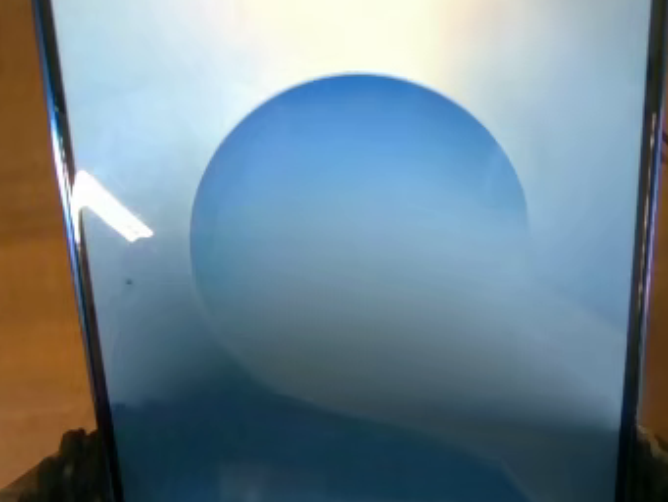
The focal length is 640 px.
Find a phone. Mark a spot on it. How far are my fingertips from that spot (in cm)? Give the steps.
Where the fingertips would meet: pixel (370, 471), depth ≈ 9.5 cm
Phone: pixel (357, 65), depth ≈ 8.5 cm
Ahead = object depth − fingertip depth = 8.5 − 9.5 = -1.0 cm
Right of the fingertips ≈ -0.2 cm
Down from the fingertips ≈ -5.8 cm
Straight-line distance = √(ahead² + right² + down²) = √((-1.0)² + (-0.2)² + (-5.8)²) = 5.9 cm
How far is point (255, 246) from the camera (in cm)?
8.9
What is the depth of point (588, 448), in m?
0.10
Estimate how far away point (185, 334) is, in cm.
9.0
